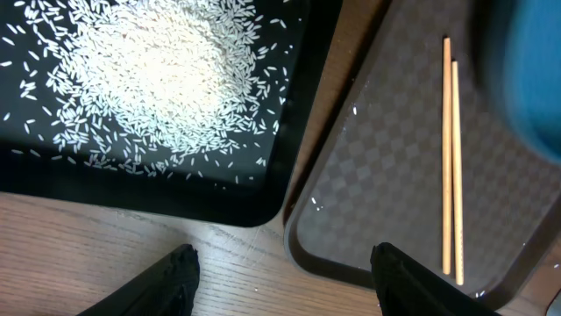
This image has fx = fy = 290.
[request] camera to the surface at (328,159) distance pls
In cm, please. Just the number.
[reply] 24.6
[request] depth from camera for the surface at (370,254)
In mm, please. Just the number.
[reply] 285
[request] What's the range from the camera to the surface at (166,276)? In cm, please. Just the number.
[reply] 7.7
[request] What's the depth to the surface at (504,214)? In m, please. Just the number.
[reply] 0.304
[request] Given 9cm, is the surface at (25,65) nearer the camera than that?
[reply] nope
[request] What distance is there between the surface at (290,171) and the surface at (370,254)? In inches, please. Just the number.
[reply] 5.4
